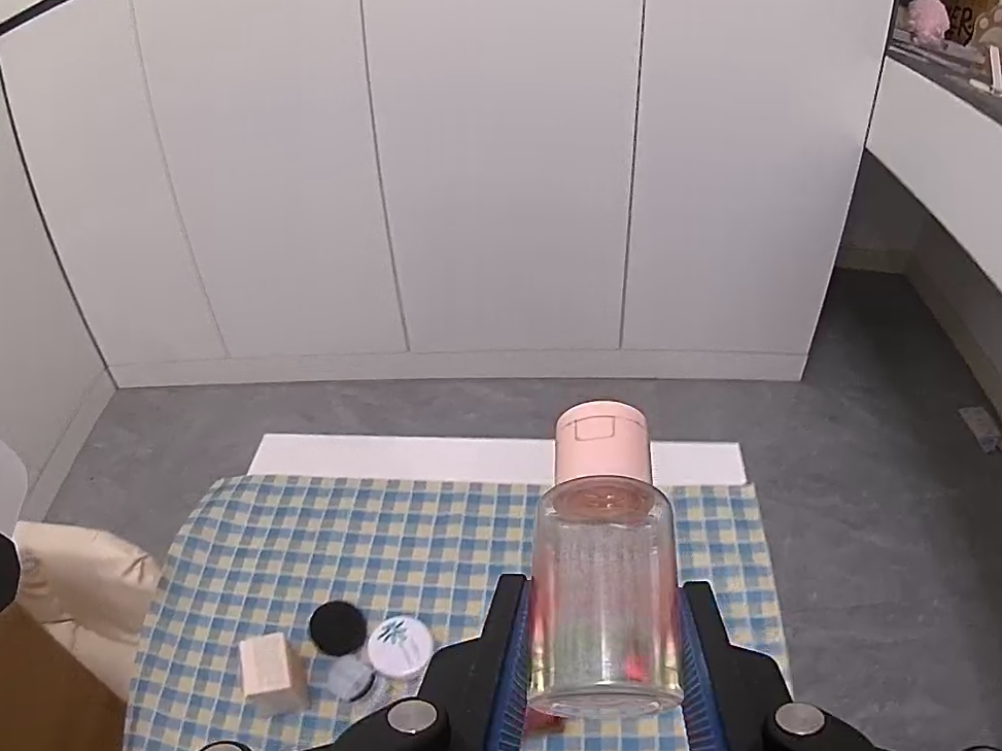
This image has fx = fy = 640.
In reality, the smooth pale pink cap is 1.9 centimeters wide.
